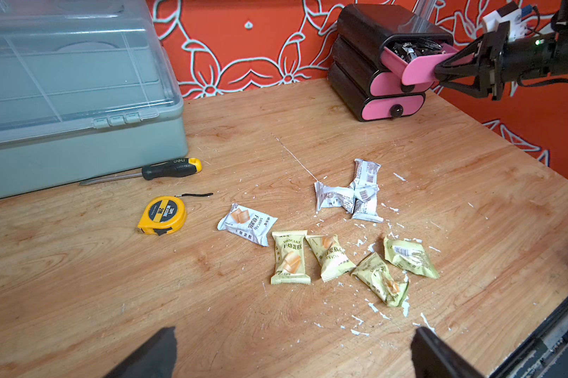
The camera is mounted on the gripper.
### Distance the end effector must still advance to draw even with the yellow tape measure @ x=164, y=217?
Only counting the approach direction, the yellow tape measure @ x=164, y=217 is forward of the fingertip plane by 24.6 centimetres.

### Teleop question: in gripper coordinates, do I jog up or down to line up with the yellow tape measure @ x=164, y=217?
For pointing at the yellow tape measure @ x=164, y=217, the required vertical shift in the tool frame is down.

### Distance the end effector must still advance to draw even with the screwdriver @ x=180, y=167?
Only counting the approach direction, the screwdriver @ x=180, y=167 is forward of the fingertip plane by 33.8 centimetres.

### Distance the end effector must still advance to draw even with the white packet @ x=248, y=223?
Only counting the approach direction, the white packet @ x=248, y=223 is forward of the fingertip plane by 25.1 centimetres.

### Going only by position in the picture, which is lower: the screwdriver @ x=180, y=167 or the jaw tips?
The jaw tips are lower in the picture.

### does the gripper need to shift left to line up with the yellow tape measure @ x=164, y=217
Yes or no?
Yes.

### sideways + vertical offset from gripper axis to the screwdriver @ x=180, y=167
Aligning the claw with the screwdriver @ x=180, y=167 in the tool frame takes 19.4 centimetres left and 4.7 centimetres down.

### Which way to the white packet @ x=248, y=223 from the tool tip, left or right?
To bring the tool in line with the white packet @ x=248, y=223, nudge it left.

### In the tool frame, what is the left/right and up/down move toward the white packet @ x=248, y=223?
To center the white packet @ x=248, y=223 on the tool axis, the gripper moves 6.4 centimetres left and 10.1 centimetres down.

